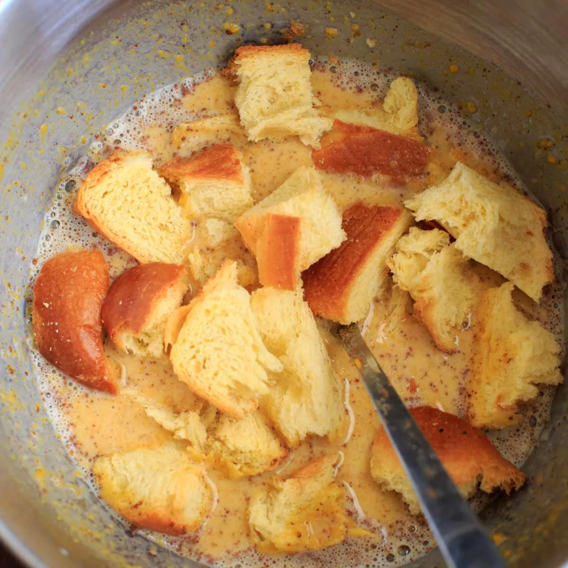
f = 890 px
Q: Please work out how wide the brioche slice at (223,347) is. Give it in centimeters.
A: Roughly 3.4 cm.
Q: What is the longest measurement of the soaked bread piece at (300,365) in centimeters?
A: Roughly 5.6 cm.
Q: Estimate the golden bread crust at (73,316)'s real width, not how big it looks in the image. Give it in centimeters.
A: Roughly 2.6 cm.
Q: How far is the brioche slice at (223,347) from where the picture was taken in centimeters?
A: Roughly 32.9 cm.
